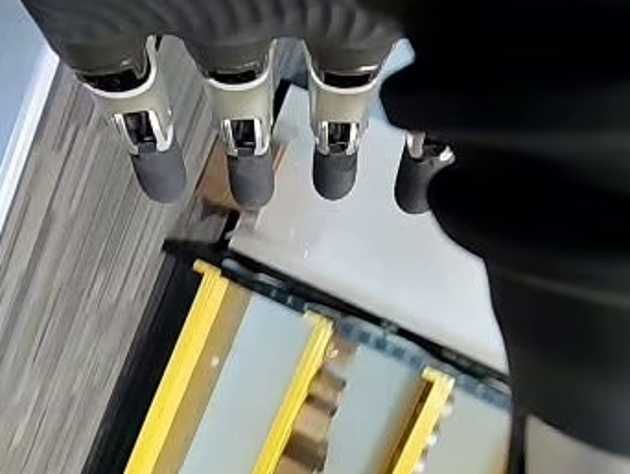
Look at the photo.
Input: camera distance: the surface at (11,294) less than the surface at (266,154)?
A) No
B) Yes
Output: A)
Input: Is the surface at (444,375) more remote from the camera than the surface at (41,283)?
A) No
B) Yes
Output: B)
Input: Could you tell me how far apart the surface at (37,445) and the surface at (266,154) really are?
A) 112.6 cm
B) 24.7 cm
C) 240.2 cm
D) 52.8 cm
Output: A)
Input: Looking at this photo, what's the depth of the surface at (35,290)?
A) 152.5 cm
B) 38.3 cm
C) 96.2 cm
D) 60.7 cm
Output: C)
Input: Report the depth value at the surface at (260,109).
A) 16.1 cm
B) 10.1 cm
C) 4.0 cm
D) 6.4 cm
Output: A)
Input: What distance is the surface at (37,445) from the camera at?
A) 106.9 cm
B) 74.0 cm
C) 51.2 cm
D) 154.5 cm
Output: A)
Input: How far is the surface at (11,294) away from the surface at (41,283)?
A) 10.7 cm
B) 6.4 cm
Output: B)
Input: How far apart are the surface at (35,290) and the surface at (260,109) in real space, point to point?
A) 47.3 cm
B) 184.5 cm
C) 93.4 cm
D) 23.9 cm
Output: C)
